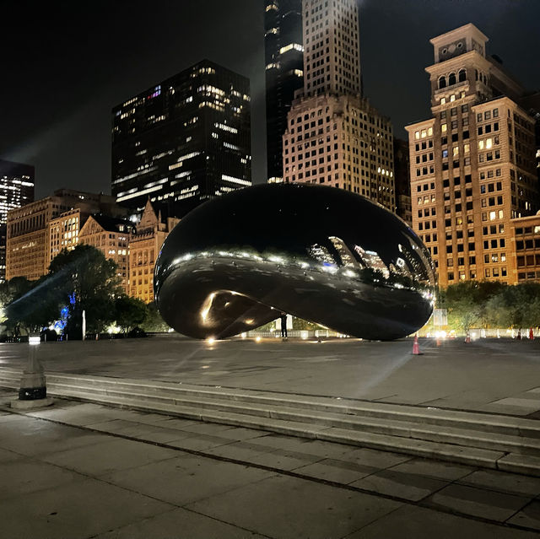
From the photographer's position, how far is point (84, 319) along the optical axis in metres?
60.3

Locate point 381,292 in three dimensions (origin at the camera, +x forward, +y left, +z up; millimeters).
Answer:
(14836, -3066, -625)

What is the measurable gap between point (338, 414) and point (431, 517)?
12.3 feet

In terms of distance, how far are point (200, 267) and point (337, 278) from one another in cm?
403

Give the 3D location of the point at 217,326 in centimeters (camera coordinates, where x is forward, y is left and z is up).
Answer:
(2006, 196, -213)

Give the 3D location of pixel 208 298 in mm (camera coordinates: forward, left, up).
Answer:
(17453, 1974, -926)

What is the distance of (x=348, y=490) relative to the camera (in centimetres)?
548

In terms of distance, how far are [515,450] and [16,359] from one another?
2253cm

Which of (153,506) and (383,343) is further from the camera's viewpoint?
(383,343)

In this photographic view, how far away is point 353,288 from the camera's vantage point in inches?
579

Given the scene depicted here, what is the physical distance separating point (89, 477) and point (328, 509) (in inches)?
114

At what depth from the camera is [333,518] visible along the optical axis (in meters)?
4.75

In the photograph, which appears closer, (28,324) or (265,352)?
(265,352)

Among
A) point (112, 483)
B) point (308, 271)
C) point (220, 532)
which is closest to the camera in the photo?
point (220, 532)

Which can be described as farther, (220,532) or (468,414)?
(468,414)

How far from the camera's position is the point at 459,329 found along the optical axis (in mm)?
62438

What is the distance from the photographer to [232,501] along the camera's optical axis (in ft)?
17.3

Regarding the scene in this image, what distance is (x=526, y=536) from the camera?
169 inches

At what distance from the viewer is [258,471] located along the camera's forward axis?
20.5ft

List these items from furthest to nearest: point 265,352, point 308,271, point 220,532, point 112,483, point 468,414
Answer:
point 265,352
point 308,271
point 468,414
point 112,483
point 220,532

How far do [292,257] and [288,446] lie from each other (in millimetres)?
7798

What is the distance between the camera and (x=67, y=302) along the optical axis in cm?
6694

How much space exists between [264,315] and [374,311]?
7032 mm
